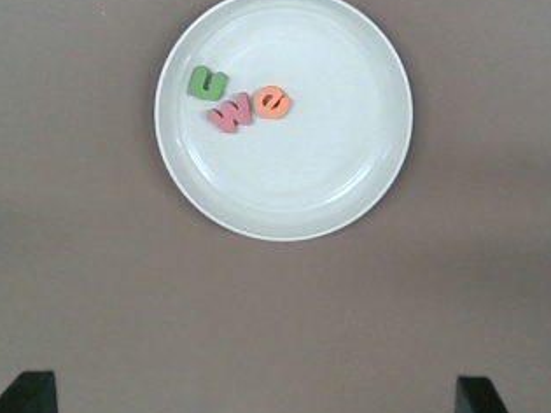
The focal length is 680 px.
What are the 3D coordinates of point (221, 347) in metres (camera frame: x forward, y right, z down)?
(0.605, -0.046, 0.121)

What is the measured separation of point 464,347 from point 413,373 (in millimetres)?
50

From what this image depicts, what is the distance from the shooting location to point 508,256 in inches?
22.50

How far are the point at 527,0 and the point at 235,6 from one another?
0.23 m

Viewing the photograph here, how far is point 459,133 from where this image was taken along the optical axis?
1.779 ft

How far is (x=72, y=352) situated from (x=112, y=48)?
26.8 centimetres

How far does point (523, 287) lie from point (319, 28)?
0.924ft

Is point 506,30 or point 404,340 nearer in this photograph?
point 506,30

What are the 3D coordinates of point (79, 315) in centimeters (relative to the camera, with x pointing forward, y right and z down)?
(60.1, -16.8, 9.3)

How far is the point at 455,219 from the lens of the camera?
1.848ft

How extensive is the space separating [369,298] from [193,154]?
19.4cm

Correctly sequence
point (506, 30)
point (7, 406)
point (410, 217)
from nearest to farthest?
point (7, 406)
point (506, 30)
point (410, 217)

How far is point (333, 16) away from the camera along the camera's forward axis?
1.660 feet

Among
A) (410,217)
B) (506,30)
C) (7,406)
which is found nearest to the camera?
(7,406)

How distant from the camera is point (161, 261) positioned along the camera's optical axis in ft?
1.92

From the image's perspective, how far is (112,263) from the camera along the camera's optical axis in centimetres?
58.6

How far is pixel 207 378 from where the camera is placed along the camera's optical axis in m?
0.61

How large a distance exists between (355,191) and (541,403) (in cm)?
26.3

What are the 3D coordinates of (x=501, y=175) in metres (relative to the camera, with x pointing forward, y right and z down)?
(0.551, 0.187, -0.026)

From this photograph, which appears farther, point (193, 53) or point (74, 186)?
point (74, 186)

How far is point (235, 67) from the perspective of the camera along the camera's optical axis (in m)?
0.53

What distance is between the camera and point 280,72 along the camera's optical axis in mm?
527
